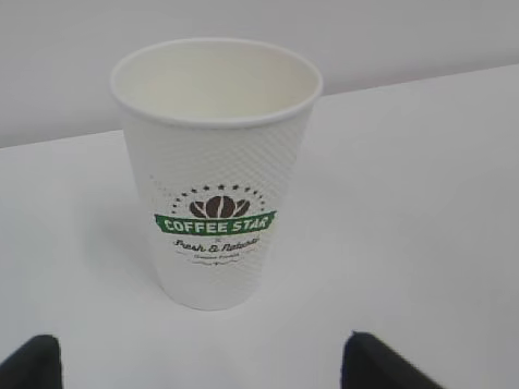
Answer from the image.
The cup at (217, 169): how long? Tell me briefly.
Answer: close to 12 cm
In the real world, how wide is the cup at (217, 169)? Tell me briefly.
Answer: About 8 cm across.
